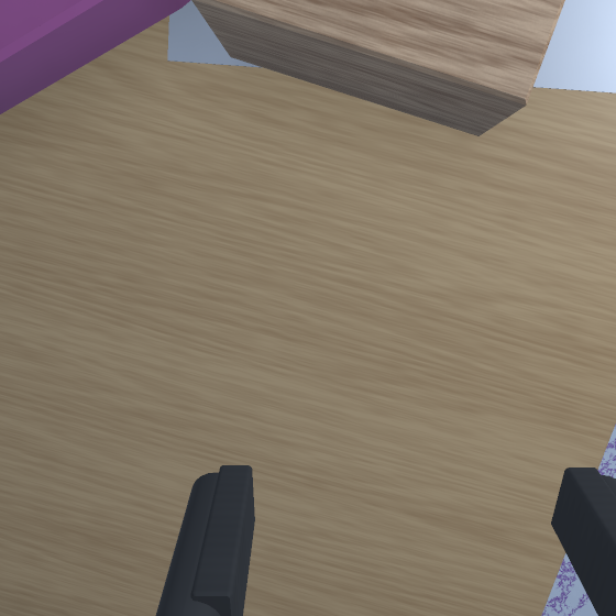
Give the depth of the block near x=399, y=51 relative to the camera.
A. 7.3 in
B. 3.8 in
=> A
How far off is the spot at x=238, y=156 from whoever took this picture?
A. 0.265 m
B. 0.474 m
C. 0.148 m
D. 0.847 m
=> A
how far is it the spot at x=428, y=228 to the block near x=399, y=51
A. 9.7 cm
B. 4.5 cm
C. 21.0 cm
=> A
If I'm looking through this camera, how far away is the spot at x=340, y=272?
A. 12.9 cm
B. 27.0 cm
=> B
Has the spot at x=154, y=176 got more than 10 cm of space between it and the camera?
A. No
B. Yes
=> B
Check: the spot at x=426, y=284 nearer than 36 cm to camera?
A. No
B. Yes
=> B
